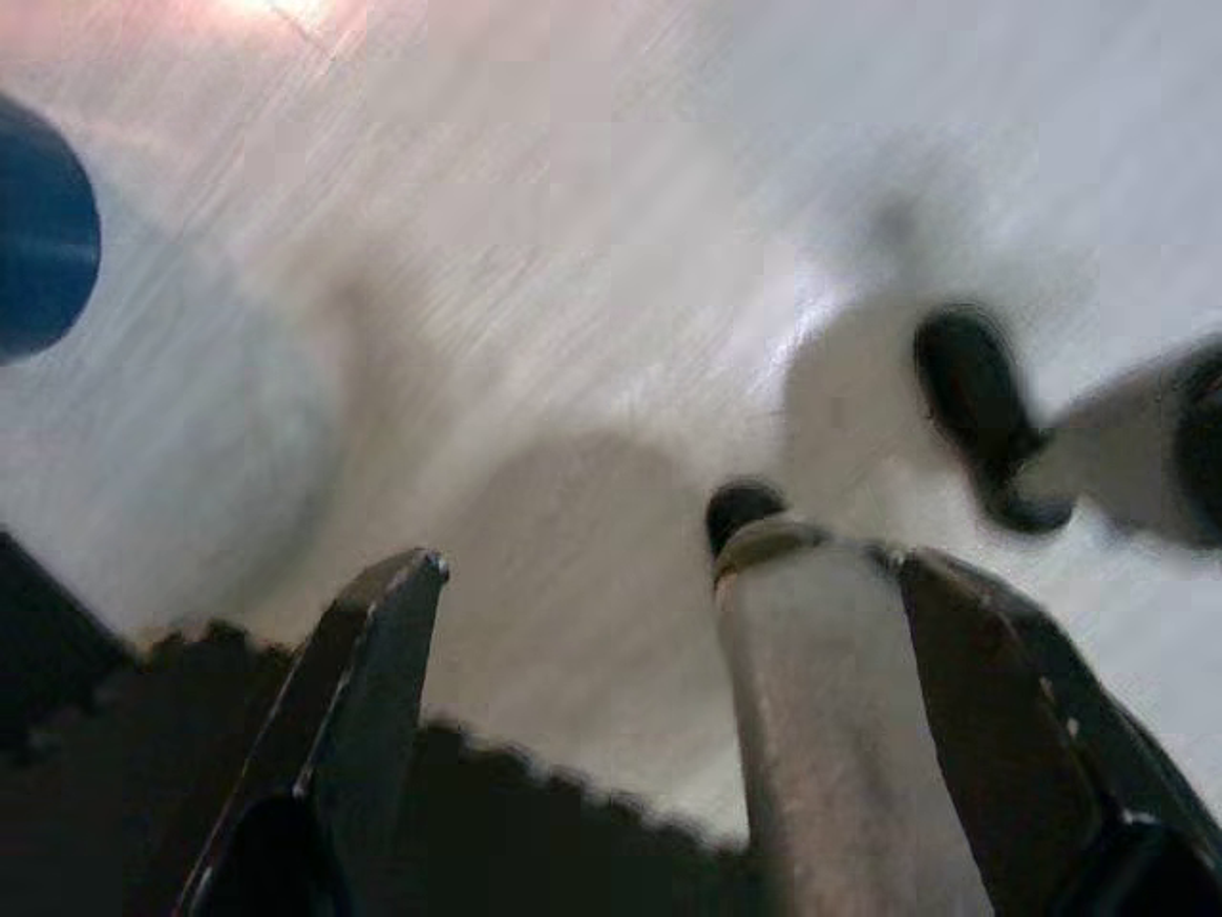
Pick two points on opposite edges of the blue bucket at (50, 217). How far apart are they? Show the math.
Physical span ≈ 16.6 cm
Endpoints: (50, 127), (50, 344)
Span in pixels = 344 - 127 = 217 px
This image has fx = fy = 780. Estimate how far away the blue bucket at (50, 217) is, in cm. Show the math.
Depth = focal length * physical span / span in pixels = 780 * 16.6 / 217 = 59.7 cm
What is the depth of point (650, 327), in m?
0.600
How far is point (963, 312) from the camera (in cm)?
58.6
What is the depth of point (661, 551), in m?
0.632
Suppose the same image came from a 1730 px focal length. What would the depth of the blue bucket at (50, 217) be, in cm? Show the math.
Depth = focal length * physical span / span in pixels = 1730 * 16.6 / 217 = 132.3 cm
